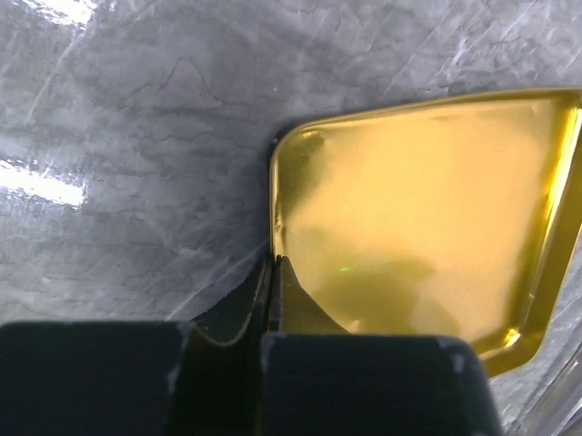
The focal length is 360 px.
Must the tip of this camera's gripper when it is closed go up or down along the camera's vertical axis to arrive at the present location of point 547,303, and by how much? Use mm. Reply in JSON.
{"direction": "down", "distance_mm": 36}

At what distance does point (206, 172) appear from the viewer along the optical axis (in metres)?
0.129

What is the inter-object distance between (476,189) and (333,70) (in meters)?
0.098

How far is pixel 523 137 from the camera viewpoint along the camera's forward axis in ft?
0.565

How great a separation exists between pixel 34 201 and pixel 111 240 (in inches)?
1.04

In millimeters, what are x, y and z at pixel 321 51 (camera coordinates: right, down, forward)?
(11, -60, 126)

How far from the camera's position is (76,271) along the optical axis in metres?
0.127

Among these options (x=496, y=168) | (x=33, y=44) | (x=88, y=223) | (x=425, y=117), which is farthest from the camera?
(x=496, y=168)

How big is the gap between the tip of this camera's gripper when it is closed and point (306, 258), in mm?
17

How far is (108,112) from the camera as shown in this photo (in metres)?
0.111

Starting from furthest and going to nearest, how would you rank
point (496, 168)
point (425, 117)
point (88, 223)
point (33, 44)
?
point (496, 168) → point (425, 117) → point (88, 223) → point (33, 44)

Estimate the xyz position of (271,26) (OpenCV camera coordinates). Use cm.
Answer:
(-0.6, -6.4, 11.7)

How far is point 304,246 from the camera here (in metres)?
0.156

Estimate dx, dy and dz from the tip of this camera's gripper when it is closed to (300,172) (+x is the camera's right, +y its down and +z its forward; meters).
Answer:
(0.010, -0.037, -0.009)

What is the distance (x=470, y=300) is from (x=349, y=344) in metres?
0.212

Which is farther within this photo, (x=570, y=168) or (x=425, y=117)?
(x=570, y=168)

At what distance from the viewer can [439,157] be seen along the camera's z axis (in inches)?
6.29

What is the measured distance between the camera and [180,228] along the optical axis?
13.4cm

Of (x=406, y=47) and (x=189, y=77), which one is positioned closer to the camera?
(x=189, y=77)

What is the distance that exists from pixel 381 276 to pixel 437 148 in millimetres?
67

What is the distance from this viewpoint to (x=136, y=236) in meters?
0.129

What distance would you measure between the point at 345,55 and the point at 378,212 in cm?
6.8

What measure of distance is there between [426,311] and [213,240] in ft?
0.441

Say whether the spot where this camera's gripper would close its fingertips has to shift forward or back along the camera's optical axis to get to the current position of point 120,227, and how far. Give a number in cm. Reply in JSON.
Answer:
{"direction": "back", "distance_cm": 2.3}

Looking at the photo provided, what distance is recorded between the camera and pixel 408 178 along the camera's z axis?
0.159m

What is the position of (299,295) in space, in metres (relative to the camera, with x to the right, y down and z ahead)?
(0.003, 0.021, 0.098)

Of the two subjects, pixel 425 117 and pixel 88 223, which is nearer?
pixel 88 223
